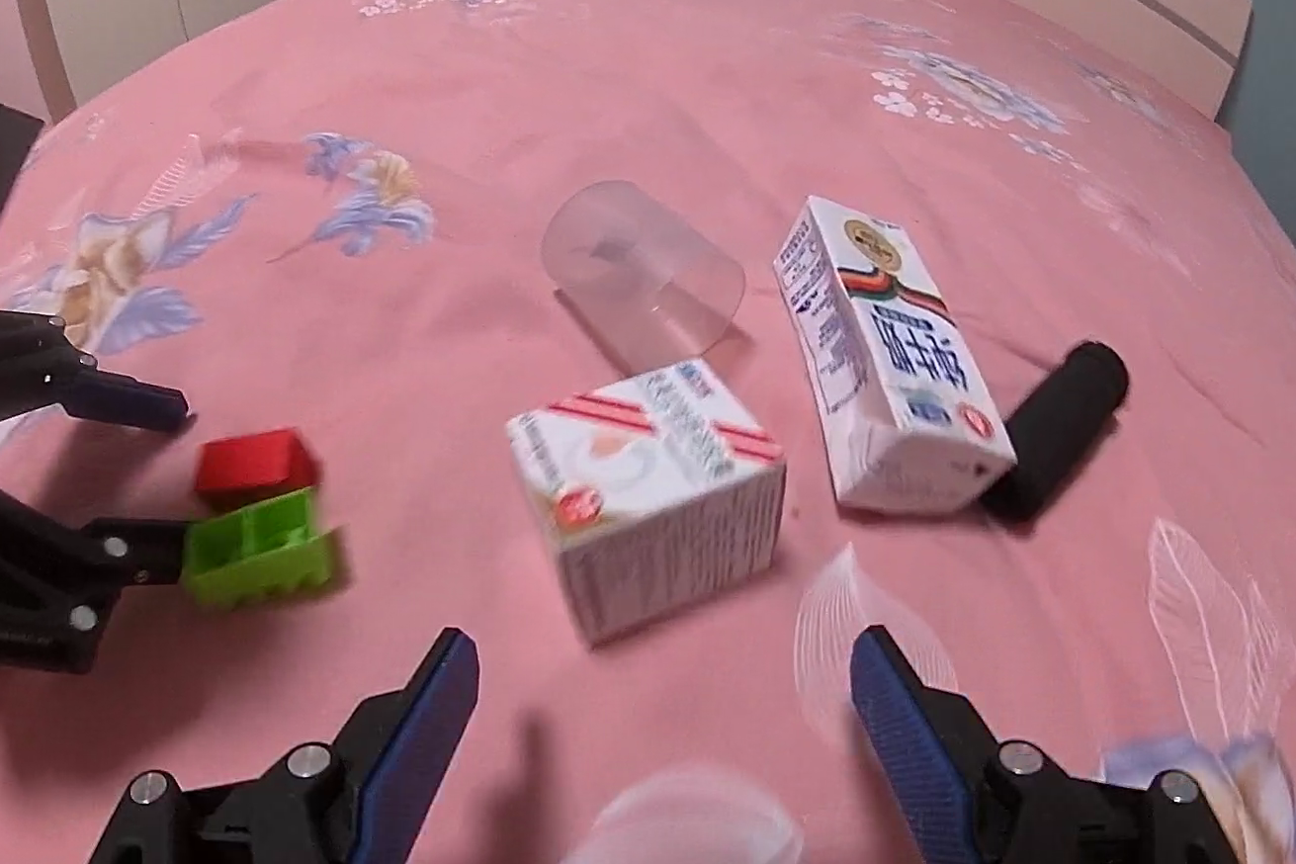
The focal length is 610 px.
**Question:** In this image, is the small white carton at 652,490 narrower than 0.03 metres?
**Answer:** Nope.

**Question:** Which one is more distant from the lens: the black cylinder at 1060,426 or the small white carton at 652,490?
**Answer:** the black cylinder

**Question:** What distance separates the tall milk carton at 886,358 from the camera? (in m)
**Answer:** 0.167 metres from the camera.

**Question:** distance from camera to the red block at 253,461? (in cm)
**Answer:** Estimated at 15.5 centimetres.

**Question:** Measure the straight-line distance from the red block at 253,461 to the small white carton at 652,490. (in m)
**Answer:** Straight line: 0.126 metres.

